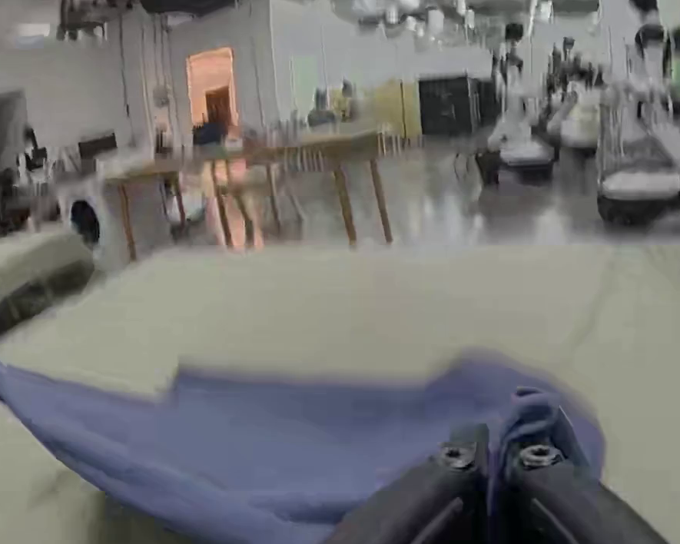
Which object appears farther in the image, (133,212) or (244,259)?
(133,212)

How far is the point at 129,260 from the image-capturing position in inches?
111.22

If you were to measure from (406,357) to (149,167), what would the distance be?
7.351ft

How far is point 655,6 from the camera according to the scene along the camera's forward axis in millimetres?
1633

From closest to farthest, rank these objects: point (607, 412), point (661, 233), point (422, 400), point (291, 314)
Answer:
point (607, 412)
point (422, 400)
point (291, 314)
point (661, 233)

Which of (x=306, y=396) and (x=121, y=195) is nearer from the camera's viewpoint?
(x=306, y=396)

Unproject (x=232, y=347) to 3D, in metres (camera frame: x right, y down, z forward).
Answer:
(-0.202, 0.135, 0.796)

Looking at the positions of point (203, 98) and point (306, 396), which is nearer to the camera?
point (306, 396)

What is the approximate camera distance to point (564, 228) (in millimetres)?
2369

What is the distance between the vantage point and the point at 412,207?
3618mm

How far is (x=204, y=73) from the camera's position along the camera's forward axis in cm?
743.3

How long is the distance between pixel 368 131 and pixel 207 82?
657.5 cm

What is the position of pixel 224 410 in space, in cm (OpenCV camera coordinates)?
(-17.6, 19.5, 61.6)

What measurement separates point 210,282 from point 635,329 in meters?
1.02

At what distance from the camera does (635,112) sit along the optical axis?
1931 mm

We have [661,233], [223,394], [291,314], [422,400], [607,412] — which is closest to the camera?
[607,412]

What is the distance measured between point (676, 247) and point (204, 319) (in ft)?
3.54

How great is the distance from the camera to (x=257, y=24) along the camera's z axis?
6.67 m

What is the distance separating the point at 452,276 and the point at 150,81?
820.5 cm

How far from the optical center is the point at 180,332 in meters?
0.91

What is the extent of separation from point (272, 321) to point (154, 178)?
1901 millimetres

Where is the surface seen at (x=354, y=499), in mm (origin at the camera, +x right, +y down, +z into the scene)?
(0, 225, 408)

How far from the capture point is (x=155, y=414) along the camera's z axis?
633mm
